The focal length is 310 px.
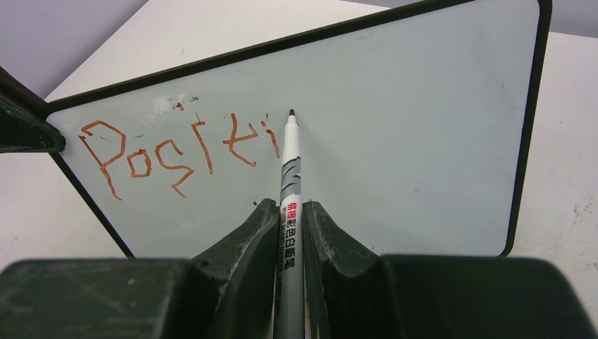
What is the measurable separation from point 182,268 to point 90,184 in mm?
212

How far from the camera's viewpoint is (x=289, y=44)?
0.161 metres

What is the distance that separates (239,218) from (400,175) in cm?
11.7

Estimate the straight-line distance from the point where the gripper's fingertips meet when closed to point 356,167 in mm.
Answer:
69

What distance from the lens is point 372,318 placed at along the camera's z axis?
3.5cm

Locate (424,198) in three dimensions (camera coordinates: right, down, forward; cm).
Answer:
(9.0, 2.0, 21.5)

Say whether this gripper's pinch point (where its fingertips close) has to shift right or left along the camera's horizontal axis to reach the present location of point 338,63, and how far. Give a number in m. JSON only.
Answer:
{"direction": "right", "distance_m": 0.025}

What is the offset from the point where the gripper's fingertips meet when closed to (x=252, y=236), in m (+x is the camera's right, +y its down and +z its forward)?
(-0.011, 0.002, -0.055)

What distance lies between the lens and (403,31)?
15.8 cm

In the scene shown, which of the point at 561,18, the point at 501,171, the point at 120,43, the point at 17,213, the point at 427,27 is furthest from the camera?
the point at 120,43

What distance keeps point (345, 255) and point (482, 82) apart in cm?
15.0

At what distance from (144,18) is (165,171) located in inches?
21.69

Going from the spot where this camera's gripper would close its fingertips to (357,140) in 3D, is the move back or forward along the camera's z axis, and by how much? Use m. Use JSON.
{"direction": "forward", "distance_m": 0.041}

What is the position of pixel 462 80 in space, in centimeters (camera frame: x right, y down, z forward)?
(9.3, -5.0, 17.1)

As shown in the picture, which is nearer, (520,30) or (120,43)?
(520,30)

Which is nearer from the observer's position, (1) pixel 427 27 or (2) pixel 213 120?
(1) pixel 427 27

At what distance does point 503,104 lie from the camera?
0.178 meters

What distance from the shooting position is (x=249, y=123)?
0.603 ft

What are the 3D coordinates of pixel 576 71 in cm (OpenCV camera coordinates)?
(32.6, -11.3, 35.2)

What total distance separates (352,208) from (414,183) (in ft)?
0.151

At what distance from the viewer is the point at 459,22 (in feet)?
0.514

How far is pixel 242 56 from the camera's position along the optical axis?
0.536 feet

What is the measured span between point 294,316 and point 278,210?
0.047 m

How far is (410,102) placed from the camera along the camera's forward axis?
0.178 m

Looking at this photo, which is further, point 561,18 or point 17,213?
point 17,213

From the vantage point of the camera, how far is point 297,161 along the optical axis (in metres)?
0.148

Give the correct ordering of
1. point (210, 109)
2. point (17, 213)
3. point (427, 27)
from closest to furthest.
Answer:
point (427, 27) < point (210, 109) < point (17, 213)
